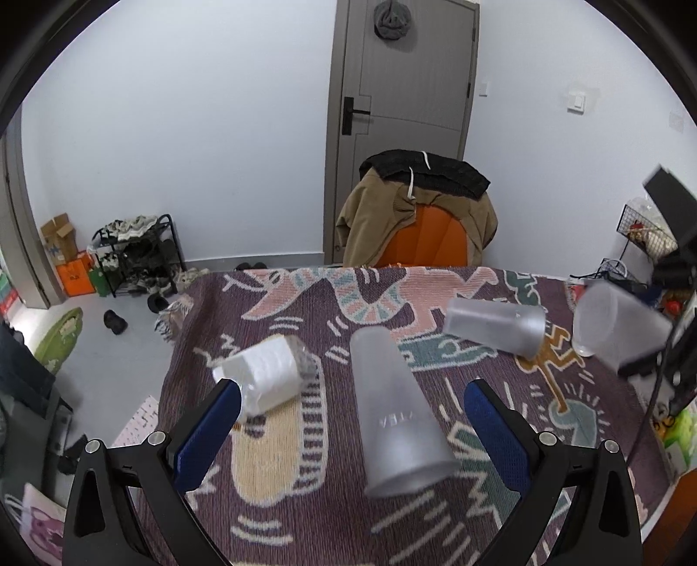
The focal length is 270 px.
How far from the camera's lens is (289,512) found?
0.191 metres

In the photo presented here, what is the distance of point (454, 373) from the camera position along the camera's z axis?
33.6 cm

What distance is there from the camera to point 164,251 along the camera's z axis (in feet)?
4.566

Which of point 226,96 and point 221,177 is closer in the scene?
point 226,96

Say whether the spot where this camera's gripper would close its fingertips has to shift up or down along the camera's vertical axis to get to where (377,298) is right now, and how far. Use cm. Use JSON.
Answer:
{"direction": "up", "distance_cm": 4.2}

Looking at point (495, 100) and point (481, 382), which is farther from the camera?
point (495, 100)

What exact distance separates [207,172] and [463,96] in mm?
1661

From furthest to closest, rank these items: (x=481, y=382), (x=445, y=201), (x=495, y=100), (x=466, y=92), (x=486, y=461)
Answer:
(x=466, y=92), (x=495, y=100), (x=445, y=201), (x=486, y=461), (x=481, y=382)

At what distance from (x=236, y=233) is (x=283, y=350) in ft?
5.261

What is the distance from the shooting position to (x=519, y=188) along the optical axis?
3.480ft

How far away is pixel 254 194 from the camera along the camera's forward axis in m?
1.483

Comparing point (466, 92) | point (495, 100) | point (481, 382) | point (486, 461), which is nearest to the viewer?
point (481, 382)

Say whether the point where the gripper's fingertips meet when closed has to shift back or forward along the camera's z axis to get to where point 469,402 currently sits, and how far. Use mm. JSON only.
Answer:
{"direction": "back", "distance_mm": 25}

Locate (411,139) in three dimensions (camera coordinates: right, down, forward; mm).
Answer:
(373, -1003, 1401)

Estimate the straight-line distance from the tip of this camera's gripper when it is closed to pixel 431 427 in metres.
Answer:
0.123

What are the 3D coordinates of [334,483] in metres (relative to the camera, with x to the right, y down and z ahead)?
(-0.016, 0.179, 0.221)

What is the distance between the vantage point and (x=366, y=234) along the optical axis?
97.2cm

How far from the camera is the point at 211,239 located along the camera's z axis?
63.23 inches

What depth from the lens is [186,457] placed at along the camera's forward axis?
0.198 feet

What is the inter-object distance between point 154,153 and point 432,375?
182.2 centimetres

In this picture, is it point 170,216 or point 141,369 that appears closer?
point 141,369

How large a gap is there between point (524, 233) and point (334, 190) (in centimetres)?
111.6

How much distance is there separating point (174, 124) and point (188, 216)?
632 millimetres

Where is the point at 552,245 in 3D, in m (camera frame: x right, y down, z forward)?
(0.880, -0.247, 0.909)

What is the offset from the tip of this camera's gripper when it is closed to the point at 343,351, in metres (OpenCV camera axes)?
(-0.009, 0.031, 0.226)

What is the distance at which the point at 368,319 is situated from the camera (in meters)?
0.408

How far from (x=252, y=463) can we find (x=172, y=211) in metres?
1.759
